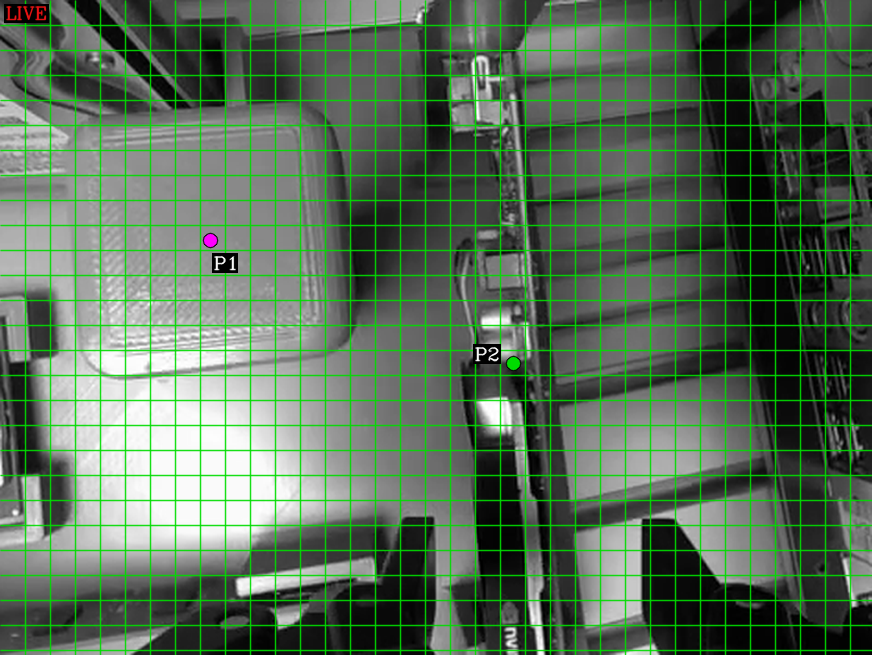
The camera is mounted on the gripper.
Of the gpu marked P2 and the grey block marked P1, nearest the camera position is the grey block.
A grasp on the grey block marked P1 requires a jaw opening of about 29 mm.
